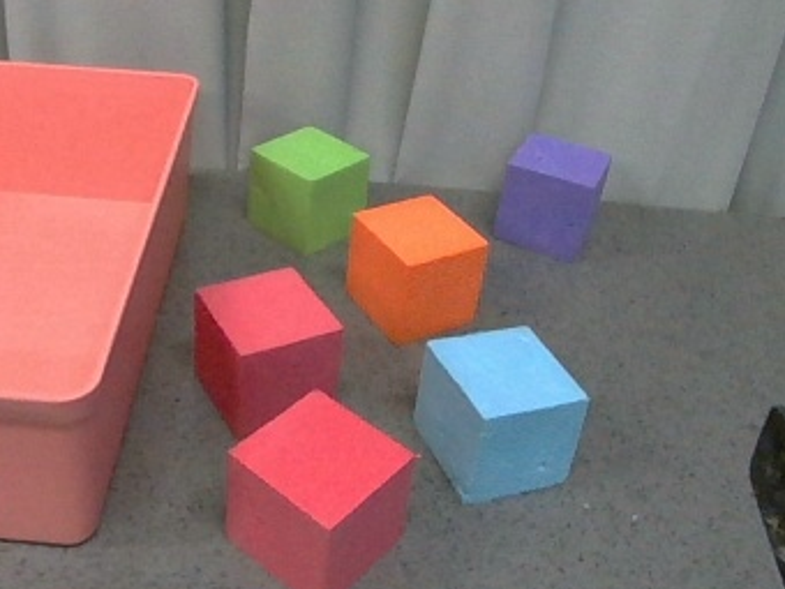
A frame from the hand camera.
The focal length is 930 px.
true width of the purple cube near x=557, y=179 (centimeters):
6.4
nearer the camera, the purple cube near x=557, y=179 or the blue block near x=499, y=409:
blue block
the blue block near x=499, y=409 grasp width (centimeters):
8.9
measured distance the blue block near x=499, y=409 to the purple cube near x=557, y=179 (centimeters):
24.7
